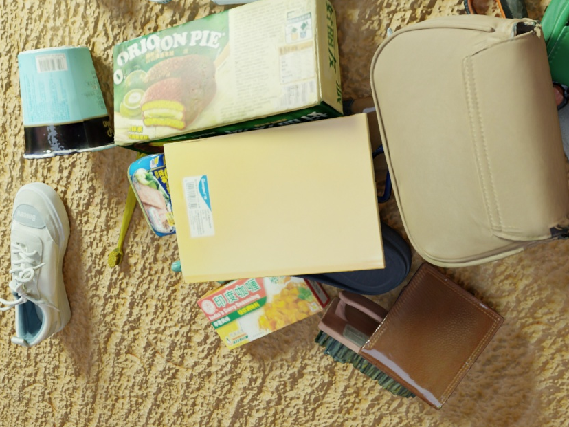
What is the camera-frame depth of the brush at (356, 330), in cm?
70.2
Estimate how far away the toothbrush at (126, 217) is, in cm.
80.7
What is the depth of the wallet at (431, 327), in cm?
65.9
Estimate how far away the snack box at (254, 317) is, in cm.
76.9
